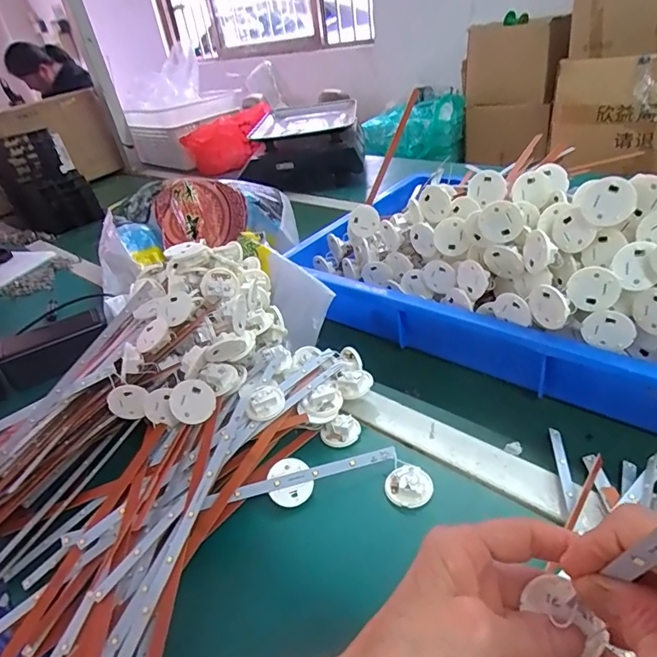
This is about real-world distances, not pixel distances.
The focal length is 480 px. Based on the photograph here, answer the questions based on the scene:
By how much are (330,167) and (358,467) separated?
34.19 inches

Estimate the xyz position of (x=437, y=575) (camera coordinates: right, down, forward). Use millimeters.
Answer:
(51, 115, 223)

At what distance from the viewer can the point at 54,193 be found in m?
1.189

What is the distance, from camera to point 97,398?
45.7 centimetres

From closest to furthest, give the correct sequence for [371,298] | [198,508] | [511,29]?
[198,508], [371,298], [511,29]

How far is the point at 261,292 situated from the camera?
0.544 metres

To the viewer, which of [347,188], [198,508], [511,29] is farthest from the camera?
[511,29]

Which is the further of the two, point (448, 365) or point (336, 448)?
point (448, 365)

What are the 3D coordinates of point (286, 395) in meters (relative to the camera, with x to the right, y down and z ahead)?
(-0.041, 0.065, 0.463)

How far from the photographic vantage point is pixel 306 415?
1.457 ft

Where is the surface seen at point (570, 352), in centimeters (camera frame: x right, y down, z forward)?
(21.0, 2.1, 41.4)

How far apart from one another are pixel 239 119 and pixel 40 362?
39.14 inches

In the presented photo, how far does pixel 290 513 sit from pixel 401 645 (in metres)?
0.206

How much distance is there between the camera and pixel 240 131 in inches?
54.12

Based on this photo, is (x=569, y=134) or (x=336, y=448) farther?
(x=569, y=134)

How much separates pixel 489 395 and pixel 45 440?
1.445 feet

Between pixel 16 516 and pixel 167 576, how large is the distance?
17.6cm

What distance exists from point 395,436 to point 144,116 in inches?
59.24

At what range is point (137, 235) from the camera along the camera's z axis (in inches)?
28.80

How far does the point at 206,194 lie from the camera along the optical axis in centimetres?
73.0

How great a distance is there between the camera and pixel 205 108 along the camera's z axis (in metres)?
1.504

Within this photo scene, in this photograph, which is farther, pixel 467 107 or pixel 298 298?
pixel 467 107

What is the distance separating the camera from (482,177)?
487 millimetres
